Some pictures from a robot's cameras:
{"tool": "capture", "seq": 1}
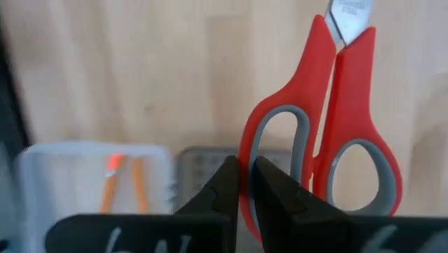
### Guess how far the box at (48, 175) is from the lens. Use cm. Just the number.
24.7

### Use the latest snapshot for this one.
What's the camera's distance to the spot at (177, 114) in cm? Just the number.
24.4

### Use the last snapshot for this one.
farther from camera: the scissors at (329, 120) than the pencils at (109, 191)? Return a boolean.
False

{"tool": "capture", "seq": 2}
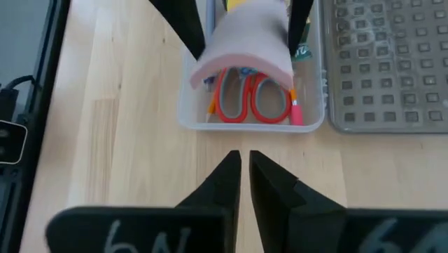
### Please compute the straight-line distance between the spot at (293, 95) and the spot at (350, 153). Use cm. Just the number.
7.8

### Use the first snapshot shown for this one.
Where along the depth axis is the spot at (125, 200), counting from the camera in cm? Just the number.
26.0

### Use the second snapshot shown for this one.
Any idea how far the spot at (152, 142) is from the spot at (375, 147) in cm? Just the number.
22.6

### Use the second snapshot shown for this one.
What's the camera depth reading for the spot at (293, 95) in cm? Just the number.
23.3

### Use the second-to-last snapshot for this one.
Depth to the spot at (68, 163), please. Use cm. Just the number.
24.6

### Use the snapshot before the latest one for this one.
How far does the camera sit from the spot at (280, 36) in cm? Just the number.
23.6

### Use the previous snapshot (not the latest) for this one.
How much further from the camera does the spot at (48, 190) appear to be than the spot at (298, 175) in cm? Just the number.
14.3

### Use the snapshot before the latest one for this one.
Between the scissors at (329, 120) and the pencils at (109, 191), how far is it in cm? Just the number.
24.1

